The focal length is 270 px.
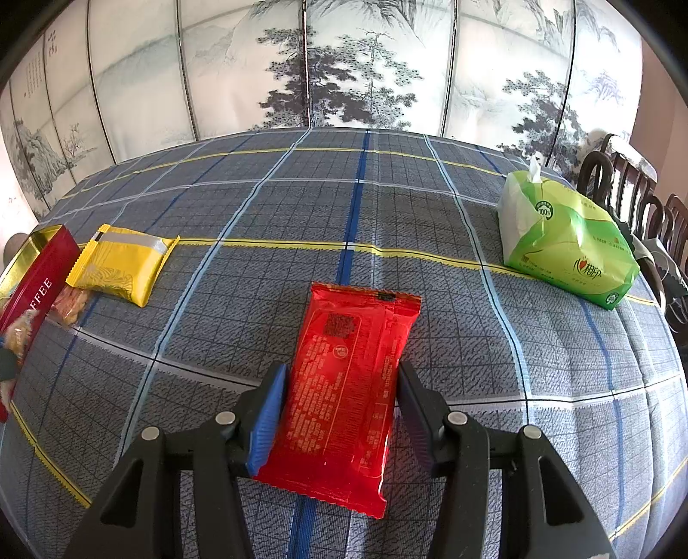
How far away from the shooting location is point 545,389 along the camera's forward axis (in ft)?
0.362

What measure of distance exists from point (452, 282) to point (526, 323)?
0.060m

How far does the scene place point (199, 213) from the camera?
0.739ft

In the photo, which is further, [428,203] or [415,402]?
[428,203]

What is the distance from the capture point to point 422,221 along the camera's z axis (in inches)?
8.20

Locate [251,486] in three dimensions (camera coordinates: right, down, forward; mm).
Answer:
(-38, 82, 88)

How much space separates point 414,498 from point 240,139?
20.56 inches

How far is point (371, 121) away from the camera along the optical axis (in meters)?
0.773

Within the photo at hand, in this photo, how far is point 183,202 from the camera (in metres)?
0.243

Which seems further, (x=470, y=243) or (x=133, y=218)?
(x=133, y=218)

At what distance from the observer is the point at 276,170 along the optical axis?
11.03 inches

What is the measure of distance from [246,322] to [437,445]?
118 mm

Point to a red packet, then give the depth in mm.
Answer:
[348, 387], 105 mm

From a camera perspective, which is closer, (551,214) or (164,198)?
(551,214)

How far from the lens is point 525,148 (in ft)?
2.410

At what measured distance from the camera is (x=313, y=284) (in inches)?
5.78

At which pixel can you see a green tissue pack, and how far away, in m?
(563, 245), 0.136 m

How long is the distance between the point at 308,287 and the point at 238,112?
3.151ft

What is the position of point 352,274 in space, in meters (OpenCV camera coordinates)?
(0.009, -0.014, 0.167)
